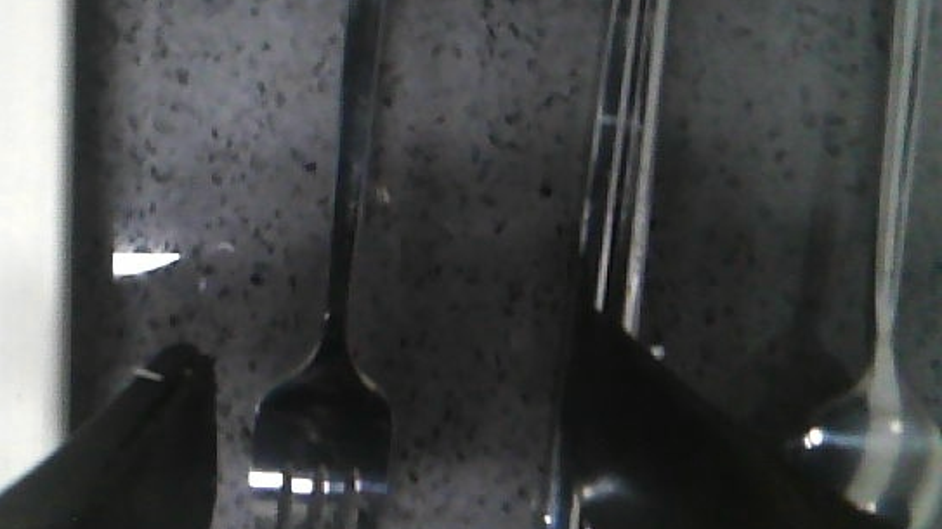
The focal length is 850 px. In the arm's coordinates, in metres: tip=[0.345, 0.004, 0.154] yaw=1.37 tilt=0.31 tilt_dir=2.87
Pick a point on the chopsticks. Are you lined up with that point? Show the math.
Chopsticks: at (634, 120)
Spot straight below the gripper: (396, 333)
Offset right in the picture ≈ 0.044 m
Offset up in the picture ≈ 0.039 m
Picture right, in the arm's axes = (cos(yaw), sin(yaw)) = (cos(1.37), sin(1.37)) = (0.199, 0.980)
Picture up, in the arm's axes = (-sin(yaw), cos(yaw)) = (-0.980, 0.199)
Move = offset right × picture right + offset up × picture up = 0.044 × (0.199, 0.980) + 0.039 × (-0.980, 0.199) = (-0.029, 0.051) m
Target = tip + move = (0.345, 0.004) + (-0.029, 0.051) = (0.316, 0.055) m
Distance to move = √((-0.029)² + 0.051²) = 0.059 m
Lined up (within 0.02 m)? 0.059 ≥ 0.02, so no
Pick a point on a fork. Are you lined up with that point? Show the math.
Fork: at (337, 347)
Spot straight below the gripper: (396, 333)
Offset right in the picture ≈ -0.011 m
Offset up in the picture ≈ -0.001 m
Picture right, in the arm's axes = (cos(yaw), sin(yaw)) = (cos(1.37), sin(1.37)) = (0.199, 0.980)
Picture up, in the arm's axes = (-sin(yaw), cos(yaw)) = (-0.980, 0.199)
Move = offset right × picture right + offset up × picture up = -0.011 × (0.199, 0.980) + (-0.001) × (-0.980, 0.199) = (-0.001, -0.011) m
Target = tip + move = (0.345, 0.004) + (-0.001, -0.011) = (0.344, -0.007) m
Distance to move = √((-0.001)² + (-0.011)²) = 0.011 m
Lined up (within 0.02 m)? 0.011 < 0.02, so yes
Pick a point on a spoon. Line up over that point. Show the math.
Spoon: at (894, 295)
Spot straight below the gripper: (396, 333)
Offset right in the picture ≈ 0.093 m
Offset up in the picture ≈ 0.005 m
Picture right, in the arm's axes = (cos(yaw), sin(yaw)) = (cos(1.37), sin(1.37)) = (0.199, 0.980)
Picture up, in the arm's axes = (-sin(yaw), cos(yaw)) = (-0.980, 0.199)
Move = offset right × picture right + offset up × picture up = 0.093 × (0.199, 0.980) + 0.005 × (-0.980, 0.199) = (0.014, 0.092) m
Target = tip + move = (0.345, 0.004) + (0.014, 0.092) = (0.359, 0.096) m
Distance to move = √(0.014² + 0.092²) = 0.093 m
Lined up already (within 0.02 m)? 0.093 ≥ 0.02, so no
